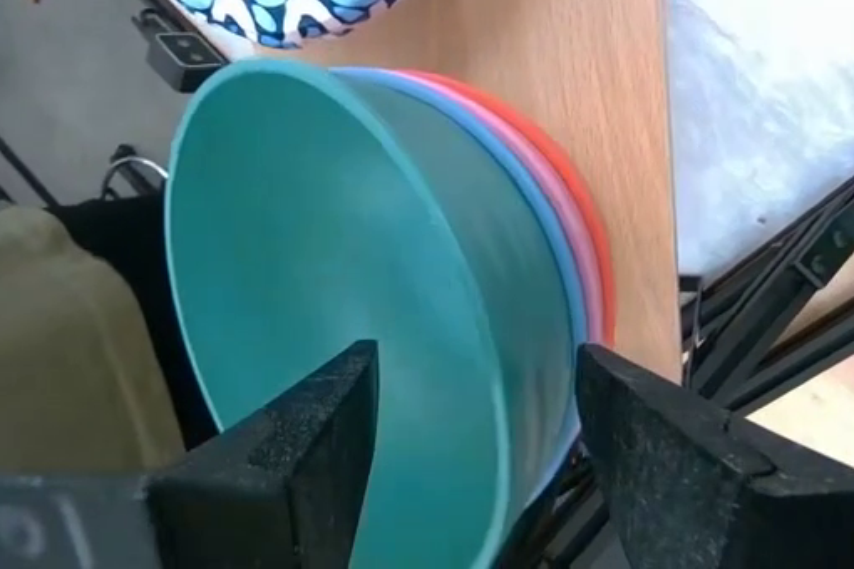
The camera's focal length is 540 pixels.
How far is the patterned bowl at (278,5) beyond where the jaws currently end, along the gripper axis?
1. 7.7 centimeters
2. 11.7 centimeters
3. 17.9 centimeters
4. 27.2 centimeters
2.
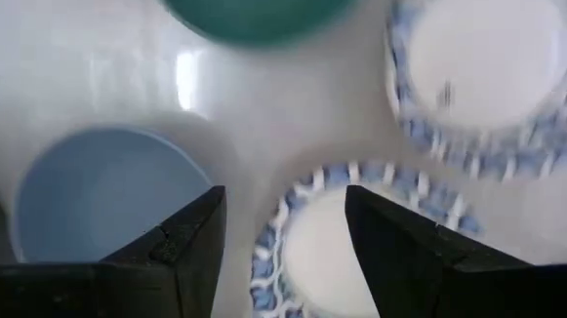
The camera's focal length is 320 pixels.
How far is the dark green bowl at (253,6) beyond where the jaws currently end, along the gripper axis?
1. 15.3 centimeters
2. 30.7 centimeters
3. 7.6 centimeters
1.
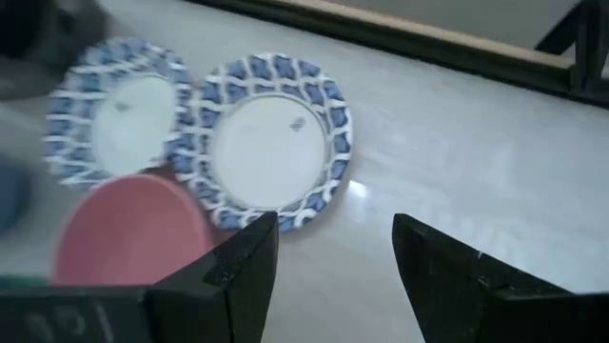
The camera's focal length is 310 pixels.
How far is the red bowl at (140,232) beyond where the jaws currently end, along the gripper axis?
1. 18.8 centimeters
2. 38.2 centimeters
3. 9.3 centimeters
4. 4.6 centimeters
1.
